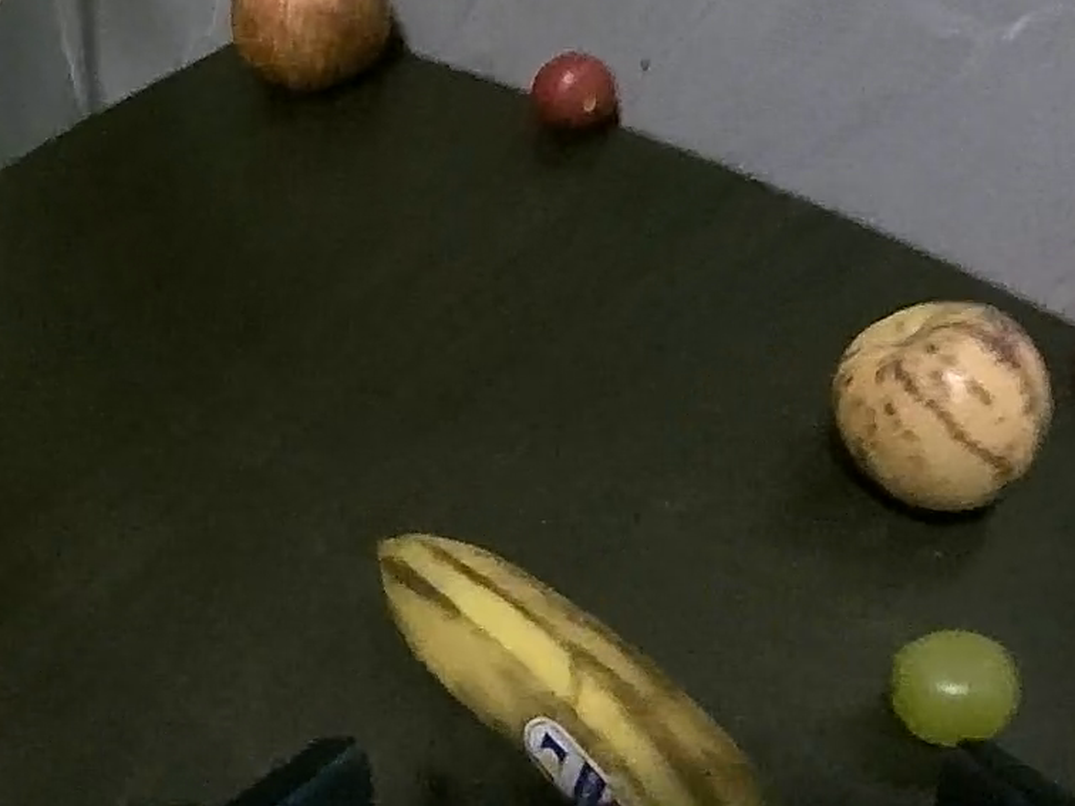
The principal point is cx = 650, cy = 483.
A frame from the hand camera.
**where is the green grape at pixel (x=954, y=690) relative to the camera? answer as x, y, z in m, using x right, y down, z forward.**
(0.060, 0.040, 0.209)

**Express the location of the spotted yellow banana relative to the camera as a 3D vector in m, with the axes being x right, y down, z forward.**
(-0.008, 0.042, 0.181)

